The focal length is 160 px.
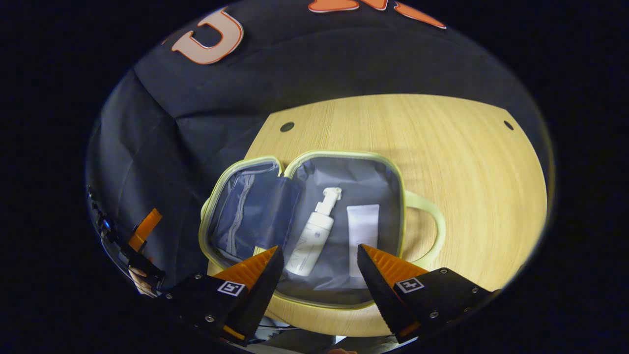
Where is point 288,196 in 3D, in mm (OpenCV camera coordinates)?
(-49, 31, 286)

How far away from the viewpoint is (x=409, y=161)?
30.7cm

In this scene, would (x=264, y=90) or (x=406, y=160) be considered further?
(x=264, y=90)

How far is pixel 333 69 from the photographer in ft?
1.137

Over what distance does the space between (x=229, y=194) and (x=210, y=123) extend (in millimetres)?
396

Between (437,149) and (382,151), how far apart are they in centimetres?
14.6

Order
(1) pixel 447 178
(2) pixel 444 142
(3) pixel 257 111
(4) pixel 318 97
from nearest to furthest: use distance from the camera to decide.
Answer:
1. (1) pixel 447 178
2. (2) pixel 444 142
3. (4) pixel 318 97
4. (3) pixel 257 111

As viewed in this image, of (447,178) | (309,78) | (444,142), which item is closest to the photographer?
(447,178)

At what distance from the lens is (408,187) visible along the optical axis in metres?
0.280

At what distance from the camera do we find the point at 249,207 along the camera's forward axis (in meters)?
0.319

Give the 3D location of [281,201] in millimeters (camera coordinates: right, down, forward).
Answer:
(-58, 40, 269)

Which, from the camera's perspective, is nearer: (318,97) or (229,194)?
(229,194)

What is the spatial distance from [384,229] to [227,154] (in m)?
0.681

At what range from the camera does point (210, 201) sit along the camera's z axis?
1.051 ft

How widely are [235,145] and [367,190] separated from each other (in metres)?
0.599

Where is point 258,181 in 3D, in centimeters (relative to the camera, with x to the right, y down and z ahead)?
(-13.3, 0.1, 35.3)

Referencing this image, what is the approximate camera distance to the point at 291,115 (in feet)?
1.802

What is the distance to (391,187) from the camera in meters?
0.249

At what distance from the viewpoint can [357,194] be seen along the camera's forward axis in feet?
0.928

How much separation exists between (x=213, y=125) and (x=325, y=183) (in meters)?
0.549

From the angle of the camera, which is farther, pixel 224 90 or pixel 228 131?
pixel 228 131

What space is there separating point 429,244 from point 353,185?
0.642 feet

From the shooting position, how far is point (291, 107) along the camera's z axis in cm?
54.7
